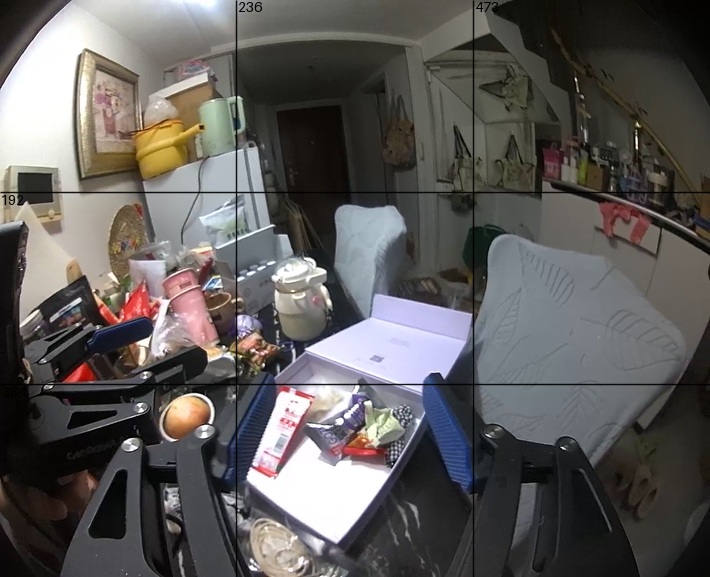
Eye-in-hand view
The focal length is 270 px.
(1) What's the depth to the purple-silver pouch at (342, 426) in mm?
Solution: 323
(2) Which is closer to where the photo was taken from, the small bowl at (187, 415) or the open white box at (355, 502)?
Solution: open white box
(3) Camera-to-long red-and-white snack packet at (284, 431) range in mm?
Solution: 342
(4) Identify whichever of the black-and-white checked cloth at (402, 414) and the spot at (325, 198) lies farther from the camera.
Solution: spot at (325, 198)
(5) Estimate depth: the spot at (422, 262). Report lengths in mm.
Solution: 2108
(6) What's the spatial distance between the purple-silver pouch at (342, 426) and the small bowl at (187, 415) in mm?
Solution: 218
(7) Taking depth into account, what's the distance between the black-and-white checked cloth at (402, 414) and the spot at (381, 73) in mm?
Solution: 2739
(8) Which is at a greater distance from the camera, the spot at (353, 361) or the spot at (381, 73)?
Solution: spot at (381, 73)
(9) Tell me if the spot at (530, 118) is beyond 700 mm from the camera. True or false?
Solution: True.
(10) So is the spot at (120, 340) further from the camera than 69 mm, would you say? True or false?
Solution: True.
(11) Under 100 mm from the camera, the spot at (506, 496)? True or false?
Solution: True.
